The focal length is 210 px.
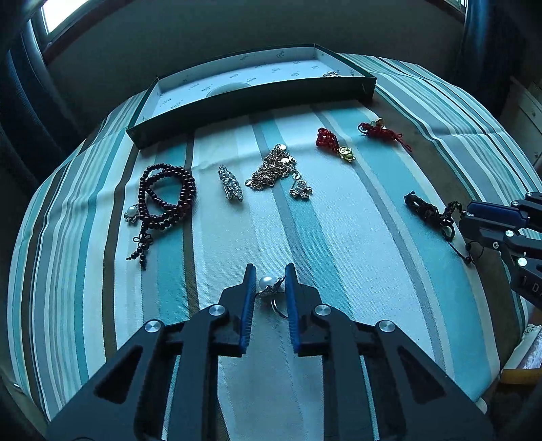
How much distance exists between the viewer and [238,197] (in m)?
0.15

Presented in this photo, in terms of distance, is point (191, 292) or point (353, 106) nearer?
point (191, 292)

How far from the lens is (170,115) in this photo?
0.19 m

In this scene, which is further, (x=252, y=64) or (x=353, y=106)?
(x=252, y=64)

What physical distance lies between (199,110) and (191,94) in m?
0.12

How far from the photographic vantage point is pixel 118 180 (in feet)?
0.63

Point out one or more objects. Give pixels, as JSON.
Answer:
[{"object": "pearl ring", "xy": [270, 288]}]

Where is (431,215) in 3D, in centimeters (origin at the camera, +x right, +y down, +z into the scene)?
(12.5, -0.3, 12.7)

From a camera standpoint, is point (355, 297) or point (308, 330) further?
point (355, 297)

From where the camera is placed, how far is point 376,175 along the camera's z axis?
15.9 centimetres

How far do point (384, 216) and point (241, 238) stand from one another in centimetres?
10.6

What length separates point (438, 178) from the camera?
0.15 meters

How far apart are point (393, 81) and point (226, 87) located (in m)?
0.30

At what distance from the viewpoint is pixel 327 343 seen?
0.06 meters

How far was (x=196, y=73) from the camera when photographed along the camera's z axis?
0.31 m

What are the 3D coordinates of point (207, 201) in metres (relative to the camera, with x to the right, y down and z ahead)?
(-0.050, -0.015, 0.160)

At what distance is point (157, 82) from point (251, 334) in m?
0.42

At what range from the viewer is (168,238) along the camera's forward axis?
0.479 feet
